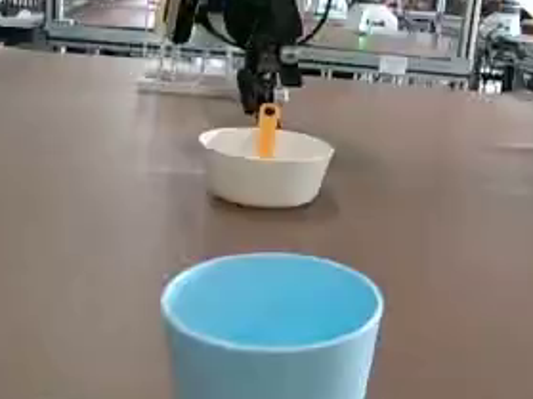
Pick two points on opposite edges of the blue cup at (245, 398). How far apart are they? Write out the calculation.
Real size: about 6.4 cm
Endpoints: (174, 398), (363, 398)
Apparent size = 363 - 174 = 189 px
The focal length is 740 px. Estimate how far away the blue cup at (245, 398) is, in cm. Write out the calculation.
Distance from the camera = focal length * real size / apparent size = 740 * 6.4 / 189 = 25.1 cm
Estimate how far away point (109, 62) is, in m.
1.34
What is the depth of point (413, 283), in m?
0.51
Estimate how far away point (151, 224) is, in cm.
56.4
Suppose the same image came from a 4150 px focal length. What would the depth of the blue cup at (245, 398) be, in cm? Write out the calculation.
Distance from the camera = focal length * real size / apparent size = 4150 * 6.4 / 189 = 140.5 cm
